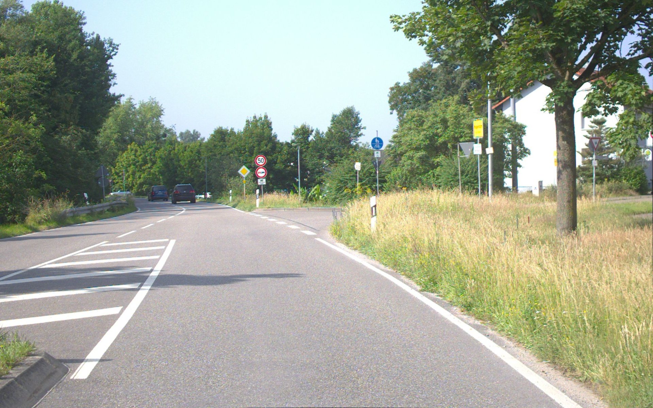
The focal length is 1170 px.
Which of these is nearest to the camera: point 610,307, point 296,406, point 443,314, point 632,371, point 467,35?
point 296,406

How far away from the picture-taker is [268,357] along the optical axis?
30.2 ft

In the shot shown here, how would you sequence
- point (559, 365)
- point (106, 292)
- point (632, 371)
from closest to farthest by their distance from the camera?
point (632, 371) → point (559, 365) → point (106, 292)

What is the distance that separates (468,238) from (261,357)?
249 inches

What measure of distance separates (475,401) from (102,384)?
8.68 ft

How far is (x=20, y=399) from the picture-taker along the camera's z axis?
738 cm

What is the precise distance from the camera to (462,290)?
1421 cm

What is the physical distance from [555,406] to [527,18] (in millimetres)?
14422

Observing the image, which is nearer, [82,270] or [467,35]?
[82,270]

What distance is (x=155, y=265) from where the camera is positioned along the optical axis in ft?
59.4

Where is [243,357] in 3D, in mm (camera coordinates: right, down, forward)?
(-642, 1241, 9253)

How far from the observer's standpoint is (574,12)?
64.0ft

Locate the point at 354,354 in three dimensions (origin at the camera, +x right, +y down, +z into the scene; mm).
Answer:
(247, 1246, 9476)

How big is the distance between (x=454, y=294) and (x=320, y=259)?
601cm

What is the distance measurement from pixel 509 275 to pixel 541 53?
8.10 metres

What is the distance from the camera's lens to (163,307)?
12429 millimetres

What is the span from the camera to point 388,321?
37.6 ft

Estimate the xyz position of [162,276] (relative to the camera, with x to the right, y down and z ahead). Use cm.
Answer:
(-224, 106, 1617)

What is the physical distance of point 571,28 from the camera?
19.6 m

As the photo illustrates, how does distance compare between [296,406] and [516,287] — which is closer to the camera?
[296,406]

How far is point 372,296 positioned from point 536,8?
10.7 meters

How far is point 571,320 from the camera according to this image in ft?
33.1

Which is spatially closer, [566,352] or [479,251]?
[566,352]
